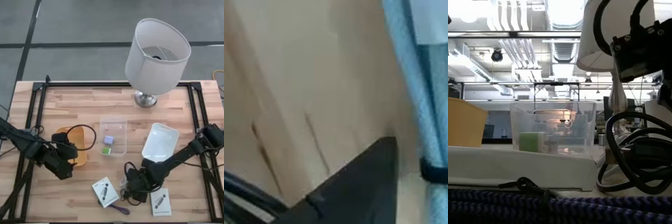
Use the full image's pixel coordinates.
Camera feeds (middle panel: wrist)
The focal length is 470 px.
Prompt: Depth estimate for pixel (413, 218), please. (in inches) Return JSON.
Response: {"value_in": 4.3}

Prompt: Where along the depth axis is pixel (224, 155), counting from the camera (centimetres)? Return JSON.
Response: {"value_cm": 11.3}

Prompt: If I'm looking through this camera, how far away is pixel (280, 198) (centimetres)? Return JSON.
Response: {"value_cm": 11.4}

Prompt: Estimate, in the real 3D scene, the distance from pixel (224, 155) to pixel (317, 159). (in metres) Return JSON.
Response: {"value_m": 0.021}

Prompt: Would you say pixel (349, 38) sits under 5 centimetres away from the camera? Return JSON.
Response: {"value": false}

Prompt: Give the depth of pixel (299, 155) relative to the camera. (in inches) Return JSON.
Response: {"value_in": 4.3}

